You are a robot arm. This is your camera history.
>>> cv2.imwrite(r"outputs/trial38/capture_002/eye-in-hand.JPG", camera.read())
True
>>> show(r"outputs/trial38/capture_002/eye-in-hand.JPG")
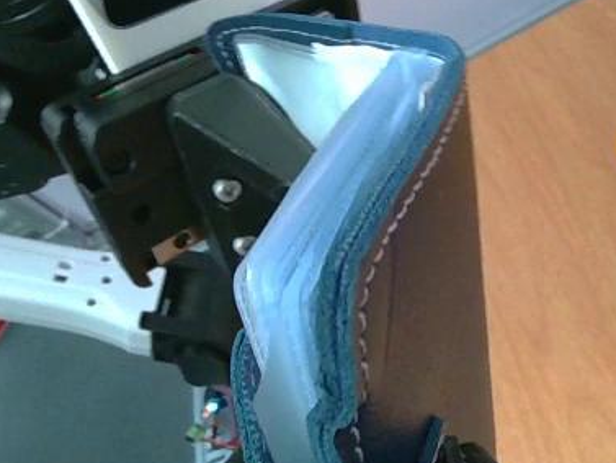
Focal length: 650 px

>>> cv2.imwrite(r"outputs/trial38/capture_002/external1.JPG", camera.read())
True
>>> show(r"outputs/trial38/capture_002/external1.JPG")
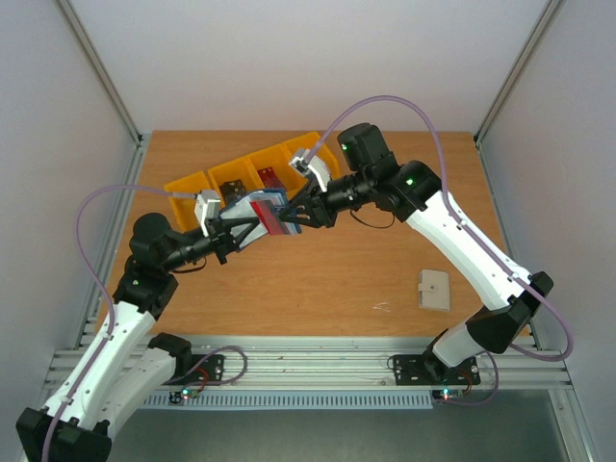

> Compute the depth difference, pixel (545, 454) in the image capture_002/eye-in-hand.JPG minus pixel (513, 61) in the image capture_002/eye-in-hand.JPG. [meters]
Roughly -0.197 m
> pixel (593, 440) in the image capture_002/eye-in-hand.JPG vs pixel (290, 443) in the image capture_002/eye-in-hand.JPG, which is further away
Pixel (593, 440) in the image capture_002/eye-in-hand.JPG
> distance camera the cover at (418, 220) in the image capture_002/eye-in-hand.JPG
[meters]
Roughly 0.077 m
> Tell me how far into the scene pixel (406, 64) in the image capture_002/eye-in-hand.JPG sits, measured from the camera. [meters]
Roughly 0.089 m
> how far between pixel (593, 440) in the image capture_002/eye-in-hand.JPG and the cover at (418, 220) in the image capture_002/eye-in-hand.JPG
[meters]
Roughly 0.391 m
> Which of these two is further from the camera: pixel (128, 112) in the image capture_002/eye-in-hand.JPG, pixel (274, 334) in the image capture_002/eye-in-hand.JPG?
Pixel (128, 112) in the image capture_002/eye-in-hand.JPG
